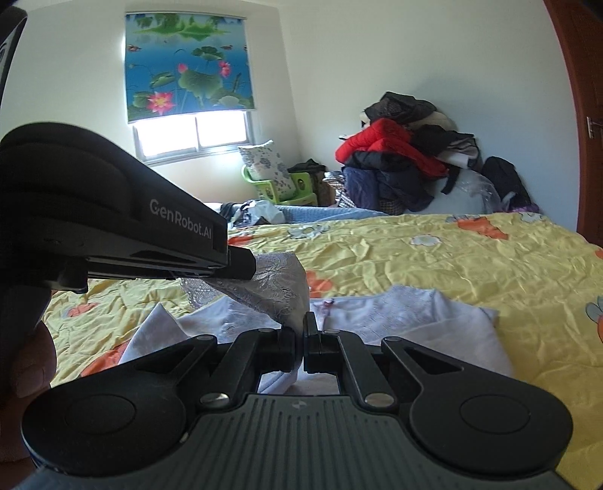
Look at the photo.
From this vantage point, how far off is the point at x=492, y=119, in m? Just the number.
1.382

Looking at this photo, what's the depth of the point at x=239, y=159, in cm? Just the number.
242.7

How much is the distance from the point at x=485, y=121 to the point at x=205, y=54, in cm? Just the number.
233.8

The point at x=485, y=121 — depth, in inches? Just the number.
56.1

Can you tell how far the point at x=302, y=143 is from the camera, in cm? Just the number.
276.4

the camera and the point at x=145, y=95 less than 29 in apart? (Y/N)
N

